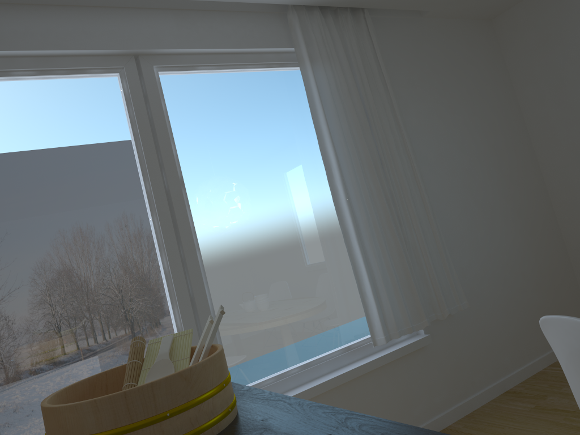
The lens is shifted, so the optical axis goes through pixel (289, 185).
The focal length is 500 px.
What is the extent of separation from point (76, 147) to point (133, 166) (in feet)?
0.93

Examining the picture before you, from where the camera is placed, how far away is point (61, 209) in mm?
2345

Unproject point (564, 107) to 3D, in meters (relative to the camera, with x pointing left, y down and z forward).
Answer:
(-2.11, -0.60, 3.86)

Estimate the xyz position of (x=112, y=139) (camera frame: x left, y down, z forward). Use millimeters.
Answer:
(900, -237, 2540)

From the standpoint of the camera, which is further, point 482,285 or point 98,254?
point 482,285

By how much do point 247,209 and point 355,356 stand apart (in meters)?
1.05

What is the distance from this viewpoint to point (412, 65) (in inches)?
143

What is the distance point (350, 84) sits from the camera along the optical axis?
3.20 metres

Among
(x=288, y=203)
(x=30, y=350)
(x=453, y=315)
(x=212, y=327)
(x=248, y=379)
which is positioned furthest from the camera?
(x=453, y=315)

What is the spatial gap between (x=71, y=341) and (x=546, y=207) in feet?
11.7

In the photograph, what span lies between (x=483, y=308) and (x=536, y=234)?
875 mm

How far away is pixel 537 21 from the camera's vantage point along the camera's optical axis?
12.9ft

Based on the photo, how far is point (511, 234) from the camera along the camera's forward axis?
3729 millimetres

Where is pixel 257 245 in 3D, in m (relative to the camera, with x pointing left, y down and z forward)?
(0.18, 0.33, 2.80)

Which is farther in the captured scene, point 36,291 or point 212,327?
point 36,291

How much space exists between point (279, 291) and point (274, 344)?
0.93 ft

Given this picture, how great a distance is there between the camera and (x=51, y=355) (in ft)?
7.17

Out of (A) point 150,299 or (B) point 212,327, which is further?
(A) point 150,299

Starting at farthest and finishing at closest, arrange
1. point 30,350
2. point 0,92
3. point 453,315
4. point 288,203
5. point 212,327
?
point 453,315 → point 288,203 → point 0,92 → point 30,350 → point 212,327

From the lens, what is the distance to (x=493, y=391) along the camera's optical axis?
10.7ft

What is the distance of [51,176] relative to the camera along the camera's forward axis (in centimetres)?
236

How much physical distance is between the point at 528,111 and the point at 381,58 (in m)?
1.54

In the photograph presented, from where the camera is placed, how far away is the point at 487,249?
3.56 m
